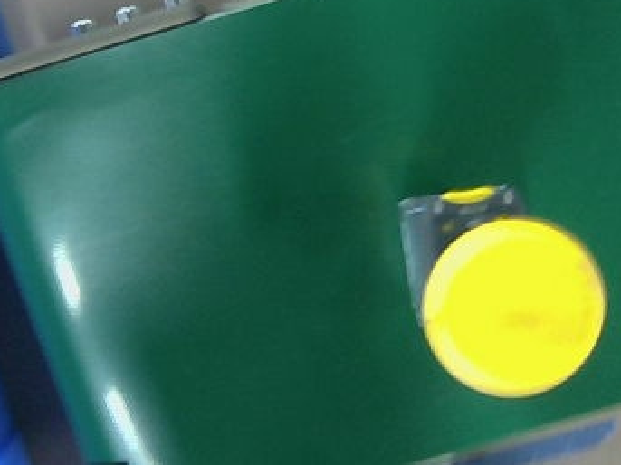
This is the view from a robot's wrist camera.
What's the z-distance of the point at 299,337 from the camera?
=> 25.5 cm.
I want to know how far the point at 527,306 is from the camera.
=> 17.4 cm.
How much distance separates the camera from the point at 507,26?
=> 24.0 cm.
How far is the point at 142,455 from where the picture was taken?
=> 26.1 cm.
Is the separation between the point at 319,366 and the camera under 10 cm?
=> No.
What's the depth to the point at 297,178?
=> 24.7 cm.
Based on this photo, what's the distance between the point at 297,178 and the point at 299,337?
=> 4.8 cm.
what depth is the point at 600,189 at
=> 24.9 cm.
